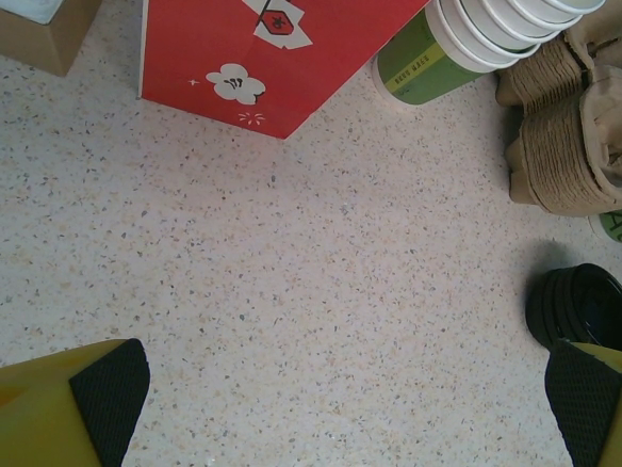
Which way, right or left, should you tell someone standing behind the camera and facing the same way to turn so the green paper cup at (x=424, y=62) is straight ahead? right
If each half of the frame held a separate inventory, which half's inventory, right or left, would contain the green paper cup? right
